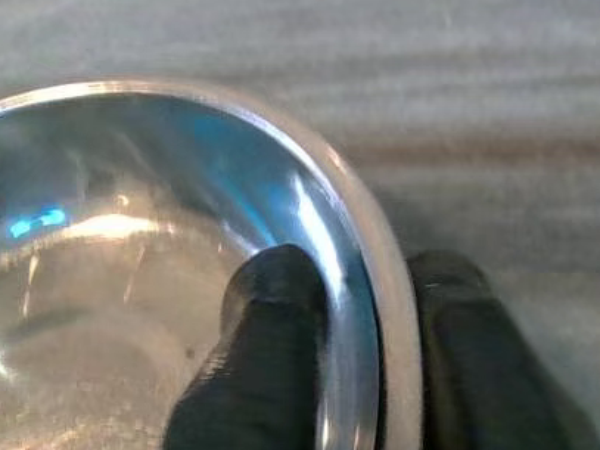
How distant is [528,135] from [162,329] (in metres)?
0.086

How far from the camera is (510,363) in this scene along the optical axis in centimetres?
7.1

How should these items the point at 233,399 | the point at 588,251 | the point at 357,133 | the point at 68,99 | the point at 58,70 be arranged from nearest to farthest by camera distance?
the point at 233,399 → the point at 588,251 → the point at 357,133 → the point at 68,99 → the point at 58,70

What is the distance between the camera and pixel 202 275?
0.137 metres

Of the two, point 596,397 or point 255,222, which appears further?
point 255,222

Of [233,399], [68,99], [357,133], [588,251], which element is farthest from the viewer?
[68,99]

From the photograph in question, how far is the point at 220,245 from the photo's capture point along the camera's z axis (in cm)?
13.8

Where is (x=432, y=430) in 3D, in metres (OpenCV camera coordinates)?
(0.015, 0.024, 0.069)

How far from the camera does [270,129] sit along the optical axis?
11.7 centimetres

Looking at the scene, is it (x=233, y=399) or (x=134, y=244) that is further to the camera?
(x=134, y=244)

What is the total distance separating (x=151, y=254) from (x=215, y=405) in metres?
0.087

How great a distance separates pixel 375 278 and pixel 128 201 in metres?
0.081

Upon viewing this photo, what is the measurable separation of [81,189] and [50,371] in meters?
0.045

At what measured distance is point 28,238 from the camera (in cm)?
15.4

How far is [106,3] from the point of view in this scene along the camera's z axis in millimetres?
198

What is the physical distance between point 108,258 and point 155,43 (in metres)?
0.058

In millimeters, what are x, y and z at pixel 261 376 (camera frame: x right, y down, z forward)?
(-4, 16, 65)

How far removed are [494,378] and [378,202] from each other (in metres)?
0.042

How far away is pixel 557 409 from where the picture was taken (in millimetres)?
68

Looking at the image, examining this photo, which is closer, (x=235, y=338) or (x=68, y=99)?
(x=235, y=338)

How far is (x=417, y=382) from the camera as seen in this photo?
7.3 centimetres

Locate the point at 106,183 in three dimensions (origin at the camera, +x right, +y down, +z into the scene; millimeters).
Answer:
(-48, -10, 148)

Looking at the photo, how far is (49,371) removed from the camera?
13.5cm
